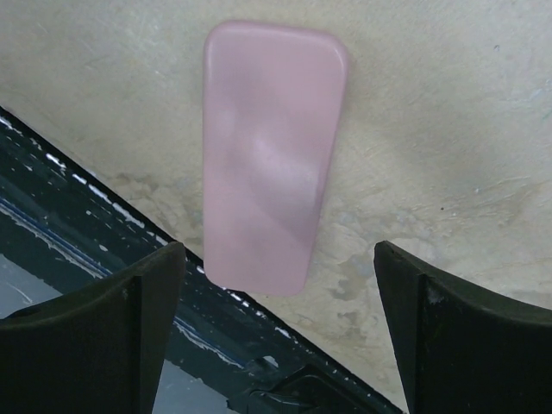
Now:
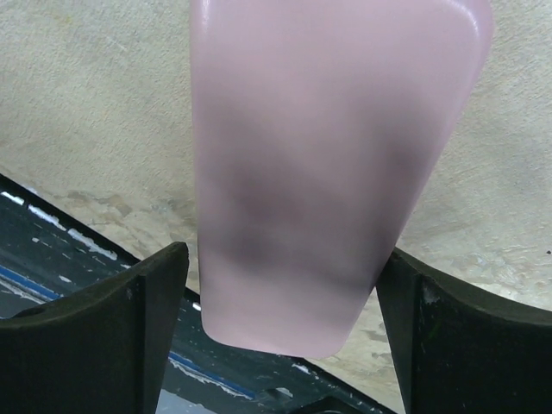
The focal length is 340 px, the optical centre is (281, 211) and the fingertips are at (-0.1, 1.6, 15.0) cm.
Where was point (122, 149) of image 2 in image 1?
[157, 142]
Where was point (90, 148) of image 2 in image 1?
[136, 142]
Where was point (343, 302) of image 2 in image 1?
[298, 251]
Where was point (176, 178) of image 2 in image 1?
[190, 161]
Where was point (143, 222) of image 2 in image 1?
[165, 196]
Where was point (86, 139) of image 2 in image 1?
[134, 135]
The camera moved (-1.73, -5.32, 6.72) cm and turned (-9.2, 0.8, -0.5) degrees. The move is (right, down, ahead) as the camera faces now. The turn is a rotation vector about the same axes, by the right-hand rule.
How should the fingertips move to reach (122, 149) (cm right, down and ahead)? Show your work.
In image 1: (157, 142)
Lens distortion: small
With the camera's turn undone = (157, 142) rotated by (9.2, -0.8, 0.5) degrees = (146, 81)
Parallax in y = 81 − 149 = -68 px
Pixels from centre = 81 − 211 = -130 px
Depth = (focal length × move down − pixels from centre × move ahead) ÷ parallax = (340 × (-5.32) − (-130) × 6.72) ÷ (-68) = (-1808.8 − (-873.6)) ÷ (-68) = -935.2 ÷ (-68) = 13.8 cm
Right of the camera = (x − centre x) × depth ÷ focal length = (122 − 281) × 13.8 ÷ 340 = -6.5 cm
Down from the camera = (y − centre y) × depth ÷ focal length = (149 − 211) × 13.8 ÷ 340 = -2.5 cm
Offset = (right, down, depth) − fingertips = (-6.5, -2.5, 13.8) − (-0.1, 1.6, 15.0) = (-6.4, -4.1, -1.2) cm
If I closed now, would that point be between the fingertips? no
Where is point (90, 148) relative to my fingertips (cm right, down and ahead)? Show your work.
In image 1: (136, 142)
Lens distortion: small
With the camera's turn undone = (136, 142) rotated by (9.2, -0.8, 0.5) degrees = (124, 81)
Parallax in y = 81 − 148 = -67 px
Pixels from centre = 81 − 211 = -130 px
Depth = (focal length × move down − pixels from centre × move ahead) ÷ parallax = (340 × (-5.32) − (-130) × 6.72) ÷ (-67) = (-1808.8 − (-873.6)) ÷ (-67) = -935.2 ÷ (-67) = 14.0 cm
Right of the camera = (x − centre x) × depth ÷ focal length = (90 − 281) × 14.0 ÷ 340 = -7.9 cm
Down from the camera = (y − centre y) × depth ÷ focal length = (148 − 211) × 14.0 ÷ 340 = -2.6 cm
Offset = (right, down, depth) − fingertips = (-7.9, -2.6, 14.0) − (-0.1, 1.6, 15.0) = (-7.8, -4.2, -1.0) cm
If I closed now, would that point be between the fingertips? no
